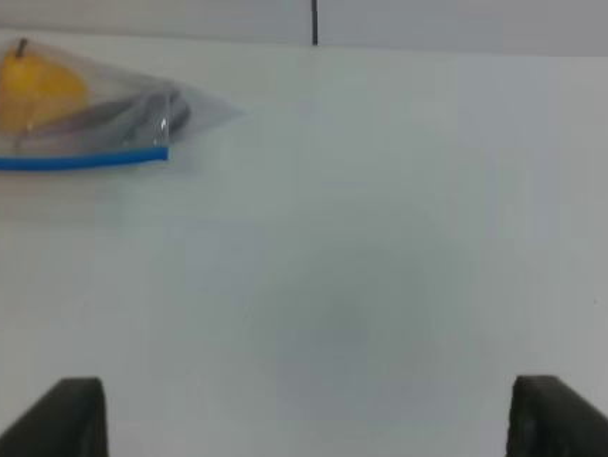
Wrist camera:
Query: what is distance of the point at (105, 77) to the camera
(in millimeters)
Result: 740mm
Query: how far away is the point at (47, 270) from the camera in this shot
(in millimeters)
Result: 593mm
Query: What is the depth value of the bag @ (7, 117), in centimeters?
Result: 64.9cm
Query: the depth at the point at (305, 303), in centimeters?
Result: 57.0cm
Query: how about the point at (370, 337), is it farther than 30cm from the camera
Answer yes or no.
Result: yes
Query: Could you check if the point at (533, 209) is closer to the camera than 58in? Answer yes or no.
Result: yes
